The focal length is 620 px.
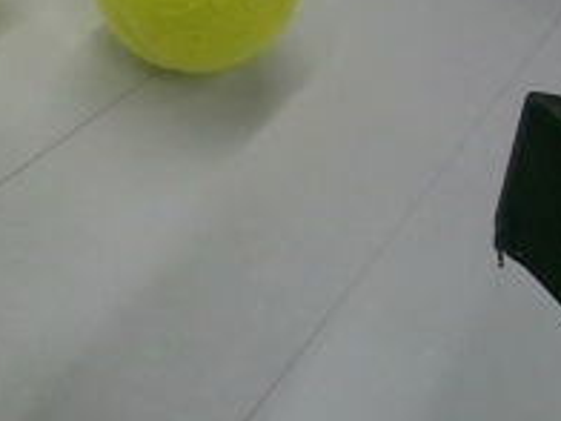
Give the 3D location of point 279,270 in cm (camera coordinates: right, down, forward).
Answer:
(-0.1, 1.6, 17.3)

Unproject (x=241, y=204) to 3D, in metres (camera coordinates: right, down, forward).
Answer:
(-0.012, -0.002, 0.182)

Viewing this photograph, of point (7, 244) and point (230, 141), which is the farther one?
point (230, 141)

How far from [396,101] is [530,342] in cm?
8.8

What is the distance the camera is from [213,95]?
202 mm

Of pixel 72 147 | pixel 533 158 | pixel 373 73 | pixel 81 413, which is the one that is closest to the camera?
pixel 533 158

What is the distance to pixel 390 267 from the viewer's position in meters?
0.184

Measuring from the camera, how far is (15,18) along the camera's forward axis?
0.197 m

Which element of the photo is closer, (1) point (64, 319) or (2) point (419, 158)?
(1) point (64, 319)

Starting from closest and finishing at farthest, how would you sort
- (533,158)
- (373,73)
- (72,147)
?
(533,158)
(72,147)
(373,73)

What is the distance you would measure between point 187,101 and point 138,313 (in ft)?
0.248

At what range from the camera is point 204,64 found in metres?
0.184

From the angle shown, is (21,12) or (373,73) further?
(373,73)

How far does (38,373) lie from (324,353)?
0.231 feet

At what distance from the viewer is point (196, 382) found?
149mm

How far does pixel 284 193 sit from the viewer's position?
0.188 meters

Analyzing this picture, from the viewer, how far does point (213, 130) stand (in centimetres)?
19.4

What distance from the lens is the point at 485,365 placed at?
17.5 cm

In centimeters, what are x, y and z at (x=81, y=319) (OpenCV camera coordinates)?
(-4.9, 2.7, 14.8)

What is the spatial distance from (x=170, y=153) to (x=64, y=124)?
0.033 m

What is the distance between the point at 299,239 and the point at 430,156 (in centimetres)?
6.1

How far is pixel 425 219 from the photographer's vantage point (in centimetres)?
19.8

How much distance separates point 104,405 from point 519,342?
112mm
